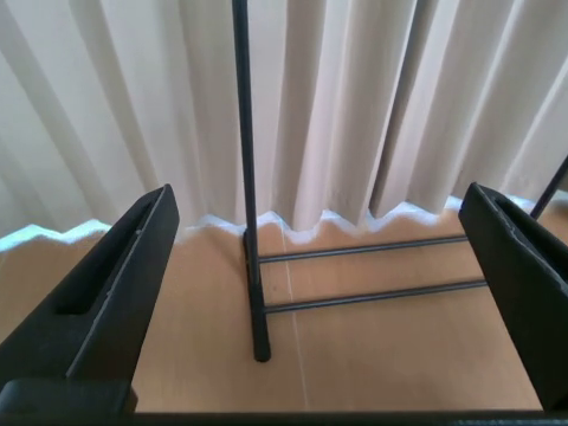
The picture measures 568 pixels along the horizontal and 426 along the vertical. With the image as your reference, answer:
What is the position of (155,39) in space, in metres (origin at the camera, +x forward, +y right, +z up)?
(0.815, -0.269, 0.364)

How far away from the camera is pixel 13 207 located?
113.6cm

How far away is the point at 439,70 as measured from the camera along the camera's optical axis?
36.39 inches

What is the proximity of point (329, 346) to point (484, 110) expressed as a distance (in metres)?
0.765

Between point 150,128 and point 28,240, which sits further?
point 28,240

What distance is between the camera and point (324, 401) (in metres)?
0.875

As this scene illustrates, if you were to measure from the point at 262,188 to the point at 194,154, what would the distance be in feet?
0.689

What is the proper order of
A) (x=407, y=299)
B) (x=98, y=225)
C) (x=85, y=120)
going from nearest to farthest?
1. (x=85, y=120)
2. (x=407, y=299)
3. (x=98, y=225)

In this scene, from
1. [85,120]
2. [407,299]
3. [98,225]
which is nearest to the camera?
[85,120]

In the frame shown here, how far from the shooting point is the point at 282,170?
42.77 inches

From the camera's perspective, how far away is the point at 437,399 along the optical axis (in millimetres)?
881

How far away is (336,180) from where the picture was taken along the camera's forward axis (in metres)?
1.147

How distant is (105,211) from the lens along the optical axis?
3.809ft

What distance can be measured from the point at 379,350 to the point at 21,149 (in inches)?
40.62

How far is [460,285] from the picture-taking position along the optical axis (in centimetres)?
108.5

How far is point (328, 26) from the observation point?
787 millimetres

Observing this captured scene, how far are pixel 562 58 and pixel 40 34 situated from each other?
1153 mm

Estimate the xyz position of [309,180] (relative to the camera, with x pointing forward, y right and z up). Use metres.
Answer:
(1.066, 0.070, 0.091)

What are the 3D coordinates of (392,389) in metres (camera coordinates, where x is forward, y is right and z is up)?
(0.893, 0.252, -0.411)

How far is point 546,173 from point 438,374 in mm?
759

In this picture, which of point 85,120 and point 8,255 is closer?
point 85,120

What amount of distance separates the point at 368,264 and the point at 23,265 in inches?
40.18
